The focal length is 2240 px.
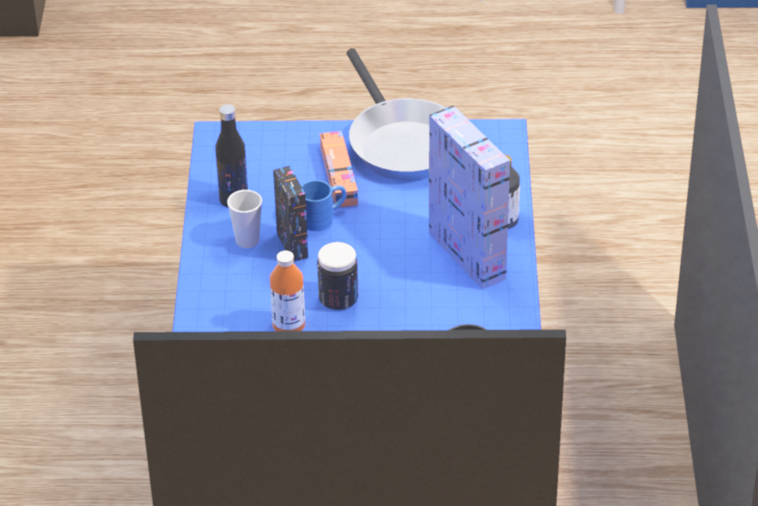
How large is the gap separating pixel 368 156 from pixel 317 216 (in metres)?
0.251

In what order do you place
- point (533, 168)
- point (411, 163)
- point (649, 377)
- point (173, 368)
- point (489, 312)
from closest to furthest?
point (173, 368) < point (489, 312) < point (411, 163) < point (649, 377) < point (533, 168)

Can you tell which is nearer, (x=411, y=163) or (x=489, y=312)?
(x=489, y=312)

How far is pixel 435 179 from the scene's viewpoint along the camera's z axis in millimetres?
4347

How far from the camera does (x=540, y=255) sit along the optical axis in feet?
17.499

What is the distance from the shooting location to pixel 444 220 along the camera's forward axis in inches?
172.41

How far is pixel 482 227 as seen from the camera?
13.919 ft

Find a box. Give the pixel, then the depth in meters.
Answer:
(339, 167), 4.561 meters

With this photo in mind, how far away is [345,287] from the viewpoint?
4262mm

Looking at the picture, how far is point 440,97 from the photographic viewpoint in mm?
5794

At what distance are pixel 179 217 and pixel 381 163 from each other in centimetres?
96.8

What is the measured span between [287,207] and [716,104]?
0.872 meters

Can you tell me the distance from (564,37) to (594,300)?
40.41 inches

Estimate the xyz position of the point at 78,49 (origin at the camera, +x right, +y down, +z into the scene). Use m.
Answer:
(-0.802, -0.542, 5.972)

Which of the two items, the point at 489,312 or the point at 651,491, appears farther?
the point at 651,491

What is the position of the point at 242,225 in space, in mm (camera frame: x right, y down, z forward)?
(-269, -53, 4395)

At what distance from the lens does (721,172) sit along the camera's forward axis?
4358 mm

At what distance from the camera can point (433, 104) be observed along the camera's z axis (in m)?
4.707
